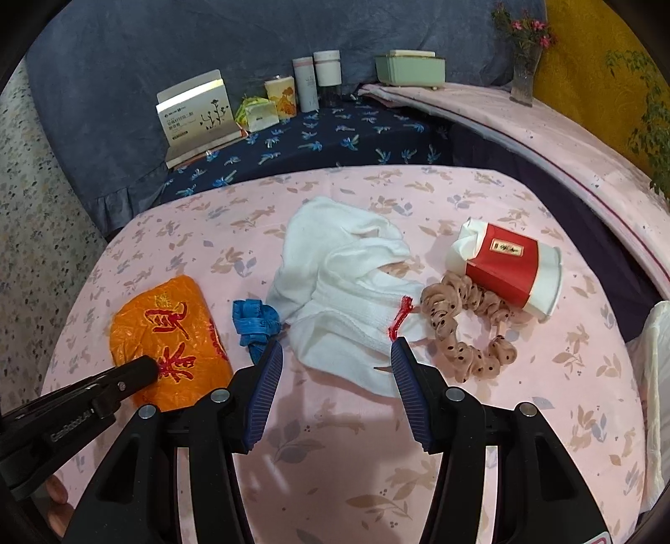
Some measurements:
Question: Estimate how far from the lens the white cloth is.
Answer: approximately 166 mm

Question: Say how far pixel x=142, y=306 is from the white box at x=196, y=113.
Answer: approximately 690 mm

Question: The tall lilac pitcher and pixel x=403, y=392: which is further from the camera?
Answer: no tall lilac pitcher visible

Question: Give me the range from the camera to the blue strap.
Answer: approximately 159 mm

Question: Tell which is farther away: pixel x=452, y=163 or the tipped red-and-white paper cup.
Answer: pixel x=452, y=163

Question: How far away from the viewer does pixel x=488, y=252 sit?
Answer: approximately 171 mm

